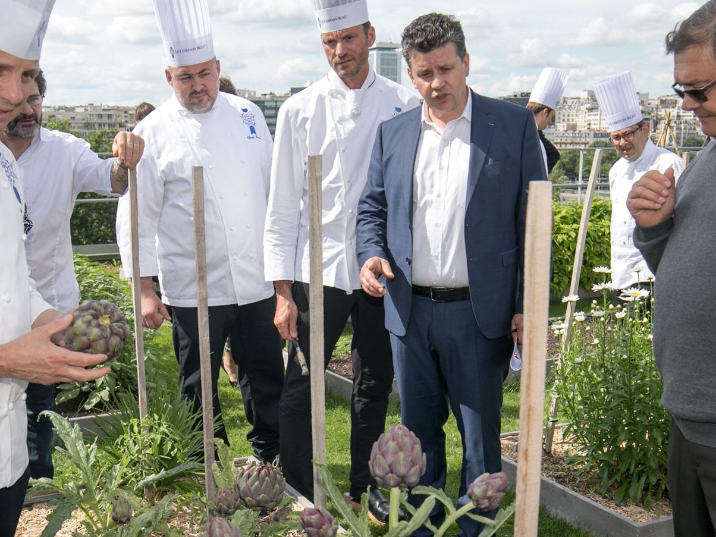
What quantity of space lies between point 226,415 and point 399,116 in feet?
10.0

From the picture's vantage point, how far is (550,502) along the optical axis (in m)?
4.12

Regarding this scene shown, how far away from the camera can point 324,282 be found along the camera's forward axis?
3866mm

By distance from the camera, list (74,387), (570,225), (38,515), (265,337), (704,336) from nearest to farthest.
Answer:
(704,336) < (38,515) < (265,337) < (74,387) < (570,225)

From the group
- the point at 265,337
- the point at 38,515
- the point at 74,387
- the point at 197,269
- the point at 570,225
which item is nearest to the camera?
the point at 197,269

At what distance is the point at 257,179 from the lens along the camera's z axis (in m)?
4.27

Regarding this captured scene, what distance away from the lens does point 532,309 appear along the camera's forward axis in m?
1.26

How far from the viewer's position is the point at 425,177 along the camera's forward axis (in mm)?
3336

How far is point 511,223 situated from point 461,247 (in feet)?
0.69

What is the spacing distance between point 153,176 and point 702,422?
2.81 m

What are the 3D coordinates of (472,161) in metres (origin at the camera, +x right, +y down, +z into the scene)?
(0.44, -0.41, 3.22)

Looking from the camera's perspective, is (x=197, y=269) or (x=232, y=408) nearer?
(x=197, y=269)

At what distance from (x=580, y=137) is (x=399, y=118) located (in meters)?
33.9

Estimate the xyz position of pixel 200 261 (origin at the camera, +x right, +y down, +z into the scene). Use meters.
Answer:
(-0.54, -0.02, 2.87)

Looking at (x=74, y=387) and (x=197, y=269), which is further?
(x=74, y=387)

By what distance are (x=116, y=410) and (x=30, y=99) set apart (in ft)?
7.51

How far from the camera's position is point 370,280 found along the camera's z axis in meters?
3.18

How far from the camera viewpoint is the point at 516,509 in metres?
1.40

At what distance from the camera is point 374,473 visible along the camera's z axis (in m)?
1.61

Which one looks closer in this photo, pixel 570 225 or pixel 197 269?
pixel 197 269

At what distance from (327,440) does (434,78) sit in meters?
2.87

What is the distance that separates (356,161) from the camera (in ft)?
12.6

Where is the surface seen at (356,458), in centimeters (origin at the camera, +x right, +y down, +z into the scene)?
(-1, 89, 391)
